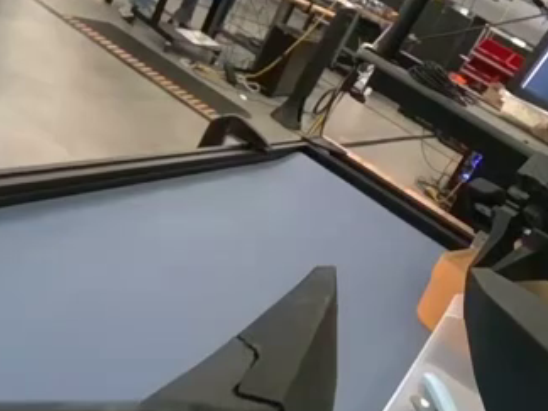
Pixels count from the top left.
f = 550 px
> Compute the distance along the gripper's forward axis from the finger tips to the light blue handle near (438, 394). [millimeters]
Approximately 231 mm.
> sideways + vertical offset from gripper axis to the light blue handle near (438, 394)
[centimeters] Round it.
Right by 5 cm, down by 22 cm.
